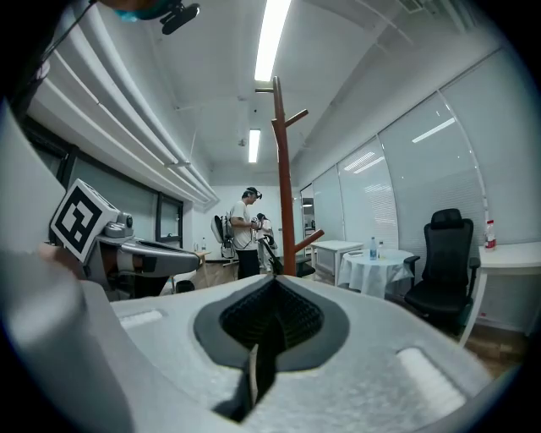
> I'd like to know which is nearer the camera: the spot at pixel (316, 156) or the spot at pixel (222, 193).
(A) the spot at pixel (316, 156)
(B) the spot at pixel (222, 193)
A
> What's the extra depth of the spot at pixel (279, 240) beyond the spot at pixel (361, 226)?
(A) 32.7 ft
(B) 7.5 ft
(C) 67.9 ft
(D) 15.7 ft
B
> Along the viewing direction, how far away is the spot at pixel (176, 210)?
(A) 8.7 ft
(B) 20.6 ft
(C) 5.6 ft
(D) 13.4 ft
A
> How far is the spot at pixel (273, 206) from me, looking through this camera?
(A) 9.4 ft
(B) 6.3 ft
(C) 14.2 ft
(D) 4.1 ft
C
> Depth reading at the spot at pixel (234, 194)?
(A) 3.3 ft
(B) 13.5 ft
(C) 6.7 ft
B
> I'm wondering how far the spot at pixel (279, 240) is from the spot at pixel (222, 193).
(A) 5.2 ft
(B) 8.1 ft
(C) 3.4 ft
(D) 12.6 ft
B
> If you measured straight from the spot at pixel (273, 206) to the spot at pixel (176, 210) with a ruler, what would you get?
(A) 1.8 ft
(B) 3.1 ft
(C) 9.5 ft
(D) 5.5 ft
C
